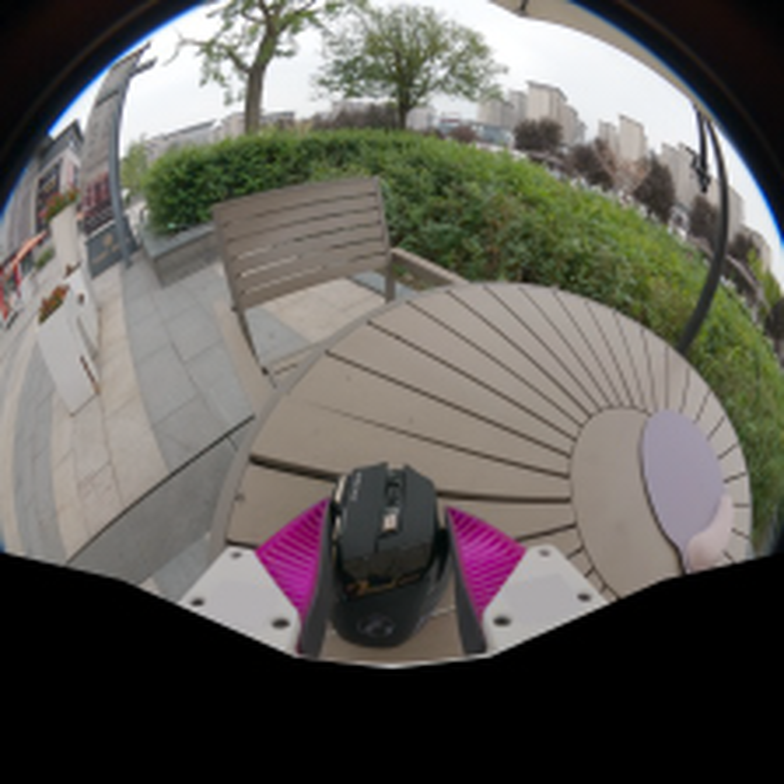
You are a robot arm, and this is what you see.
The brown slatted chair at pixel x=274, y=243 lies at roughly 67.8 cm from the camera.
